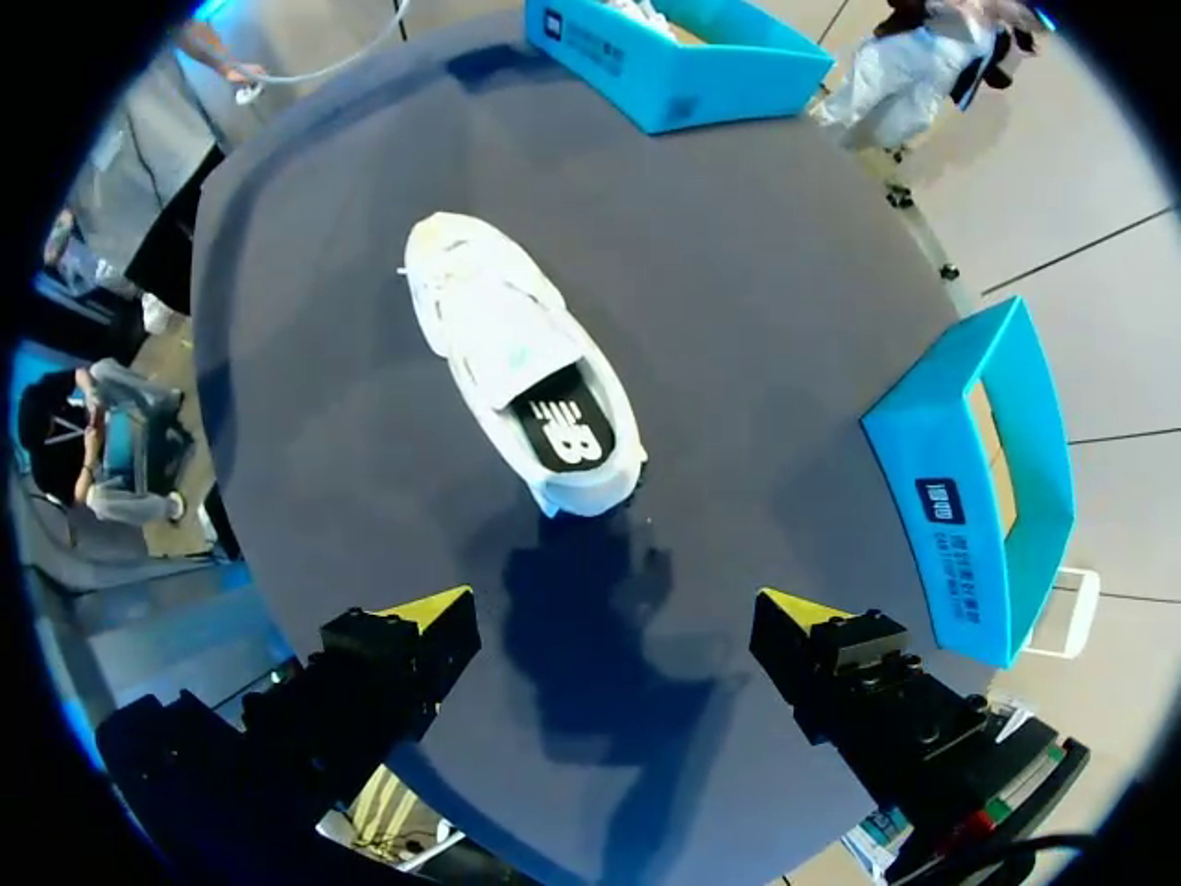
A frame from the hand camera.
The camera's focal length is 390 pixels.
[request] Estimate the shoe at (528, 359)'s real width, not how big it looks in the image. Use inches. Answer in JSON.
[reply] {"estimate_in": 3.5}
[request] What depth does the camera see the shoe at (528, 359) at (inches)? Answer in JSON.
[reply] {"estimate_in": 8.7}
